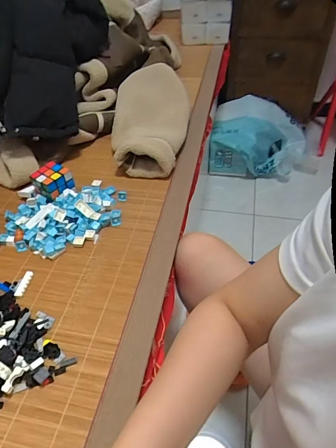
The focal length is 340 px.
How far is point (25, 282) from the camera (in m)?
0.544
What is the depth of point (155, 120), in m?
0.779
